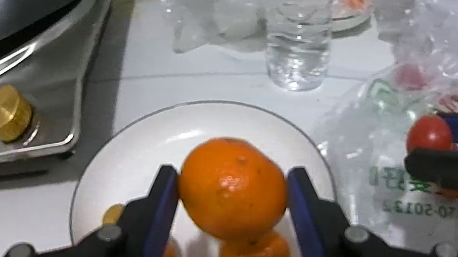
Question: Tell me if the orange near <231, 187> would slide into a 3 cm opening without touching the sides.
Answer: no

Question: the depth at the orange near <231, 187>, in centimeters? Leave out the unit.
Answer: 10.3

